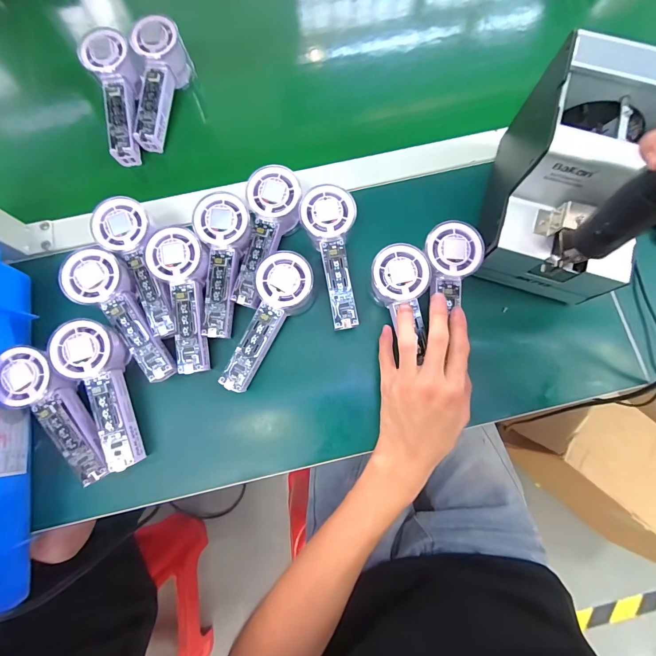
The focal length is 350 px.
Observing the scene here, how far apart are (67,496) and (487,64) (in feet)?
2.46

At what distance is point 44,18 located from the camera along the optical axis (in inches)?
23.45

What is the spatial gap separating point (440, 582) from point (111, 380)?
0.42 metres

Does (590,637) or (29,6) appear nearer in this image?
(29,6)

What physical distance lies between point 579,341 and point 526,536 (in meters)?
0.28

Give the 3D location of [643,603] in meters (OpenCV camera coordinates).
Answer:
(0.902, 0.786, 1.007)

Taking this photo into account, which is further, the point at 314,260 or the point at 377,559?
the point at 377,559

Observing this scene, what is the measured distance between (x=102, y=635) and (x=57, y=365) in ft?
1.50

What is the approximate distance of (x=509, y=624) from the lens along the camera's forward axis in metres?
0.37

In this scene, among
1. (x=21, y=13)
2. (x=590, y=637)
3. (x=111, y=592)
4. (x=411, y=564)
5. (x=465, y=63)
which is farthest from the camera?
(x=590, y=637)

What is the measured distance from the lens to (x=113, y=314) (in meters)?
0.35

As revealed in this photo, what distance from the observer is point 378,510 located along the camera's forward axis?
327mm

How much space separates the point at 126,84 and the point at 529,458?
1246mm

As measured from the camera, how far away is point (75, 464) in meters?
0.34

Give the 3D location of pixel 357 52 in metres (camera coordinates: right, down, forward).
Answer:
(0.041, -0.387, 0.495)

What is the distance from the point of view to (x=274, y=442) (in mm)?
378

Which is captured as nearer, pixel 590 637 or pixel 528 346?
pixel 528 346

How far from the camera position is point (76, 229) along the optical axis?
1.433 feet

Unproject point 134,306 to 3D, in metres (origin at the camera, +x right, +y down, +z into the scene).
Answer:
(-0.201, -0.023, 0.366)

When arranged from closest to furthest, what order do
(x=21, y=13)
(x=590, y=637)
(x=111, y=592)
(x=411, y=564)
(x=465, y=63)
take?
(x=411, y=564) < (x=465, y=63) < (x=111, y=592) < (x=21, y=13) < (x=590, y=637)

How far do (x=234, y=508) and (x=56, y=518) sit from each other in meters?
0.82

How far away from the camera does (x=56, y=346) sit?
1.087 feet

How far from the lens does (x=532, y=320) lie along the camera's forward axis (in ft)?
1.33
